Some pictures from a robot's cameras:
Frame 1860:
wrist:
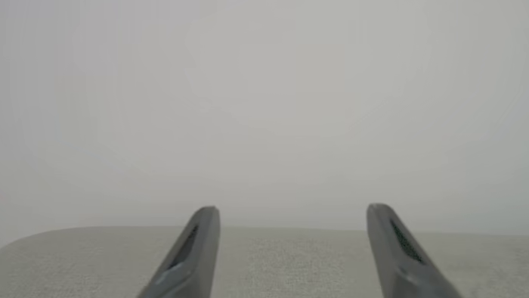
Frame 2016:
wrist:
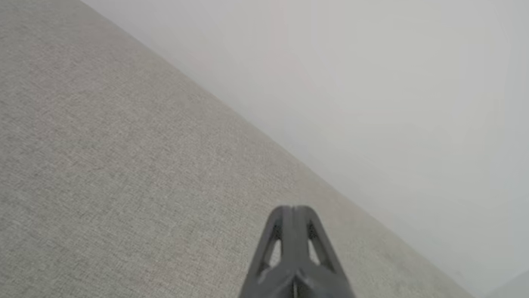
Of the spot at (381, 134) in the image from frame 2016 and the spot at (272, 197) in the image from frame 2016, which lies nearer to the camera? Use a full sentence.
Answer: Of the spot at (381, 134) in the image from frame 2016 and the spot at (272, 197) in the image from frame 2016, nearest the camera position is the spot at (272, 197) in the image from frame 2016.
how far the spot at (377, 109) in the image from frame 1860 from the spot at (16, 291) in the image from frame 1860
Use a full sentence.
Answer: distance from the spot at (377, 109) in the image from frame 1860 to the spot at (16, 291) in the image from frame 1860 is roughly 54.6 centimeters
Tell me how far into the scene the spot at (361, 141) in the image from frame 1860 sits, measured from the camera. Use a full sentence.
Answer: The camera's distance to the spot at (361, 141) in the image from frame 1860 comes out to 64.0 centimeters.
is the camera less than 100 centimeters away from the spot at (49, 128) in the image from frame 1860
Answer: yep
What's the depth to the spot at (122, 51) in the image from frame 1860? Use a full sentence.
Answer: The range from the camera to the spot at (122, 51) in the image from frame 1860 is 59.3 centimeters.
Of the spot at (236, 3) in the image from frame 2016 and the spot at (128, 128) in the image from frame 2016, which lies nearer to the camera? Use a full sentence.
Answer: Between the spot at (236, 3) in the image from frame 2016 and the spot at (128, 128) in the image from frame 2016, the one more in the foreground is the spot at (128, 128) in the image from frame 2016.
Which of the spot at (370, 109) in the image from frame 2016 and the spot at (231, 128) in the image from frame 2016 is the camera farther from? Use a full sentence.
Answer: Looking at the spot at (370, 109) in the image from frame 2016 and the spot at (231, 128) in the image from frame 2016, the one further back is the spot at (370, 109) in the image from frame 2016.
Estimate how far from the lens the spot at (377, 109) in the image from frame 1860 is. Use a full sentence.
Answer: The camera is separated from the spot at (377, 109) in the image from frame 1860 by 62.3 centimeters.
